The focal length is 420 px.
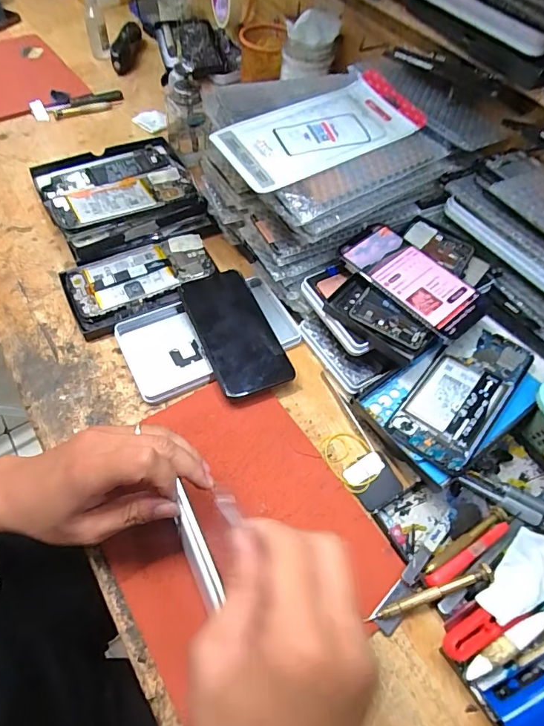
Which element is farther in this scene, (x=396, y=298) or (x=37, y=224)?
(x=37, y=224)

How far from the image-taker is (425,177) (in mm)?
431

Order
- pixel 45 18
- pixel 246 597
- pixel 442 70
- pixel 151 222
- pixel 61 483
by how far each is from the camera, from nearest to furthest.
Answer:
pixel 246 597 < pixel 61 483 < pixel 442 70 < pixel 151 222 < pixel 45 18

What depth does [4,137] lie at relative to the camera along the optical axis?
59.3 centimetres

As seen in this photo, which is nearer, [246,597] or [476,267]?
[246,597]

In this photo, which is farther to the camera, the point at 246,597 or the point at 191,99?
the point at 191,99

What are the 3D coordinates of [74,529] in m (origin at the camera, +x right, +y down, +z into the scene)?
(-0.133, 0.112, 0.274)

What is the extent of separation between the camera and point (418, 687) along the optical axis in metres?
0.316

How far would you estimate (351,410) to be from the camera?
430mm

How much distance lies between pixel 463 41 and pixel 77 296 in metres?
0.448

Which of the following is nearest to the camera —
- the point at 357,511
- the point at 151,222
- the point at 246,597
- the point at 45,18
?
the point at 246,597

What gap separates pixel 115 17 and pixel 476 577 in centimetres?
105.3

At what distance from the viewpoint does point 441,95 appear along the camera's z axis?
487 millimetres

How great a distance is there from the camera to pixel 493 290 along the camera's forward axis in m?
0.462

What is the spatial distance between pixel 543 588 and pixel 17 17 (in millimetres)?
1139

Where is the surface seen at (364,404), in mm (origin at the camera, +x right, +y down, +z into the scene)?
(84, 39, 399)

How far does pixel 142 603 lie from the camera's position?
32.0 cm

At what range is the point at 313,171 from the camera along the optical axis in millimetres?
408

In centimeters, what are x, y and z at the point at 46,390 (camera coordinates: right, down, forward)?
(-22.3, 2.8, 40.3)

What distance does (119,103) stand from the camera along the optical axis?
67.4 cm

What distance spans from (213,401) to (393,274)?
215 mm

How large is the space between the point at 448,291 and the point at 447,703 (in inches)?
13.11

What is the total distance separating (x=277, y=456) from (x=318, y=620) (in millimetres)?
218
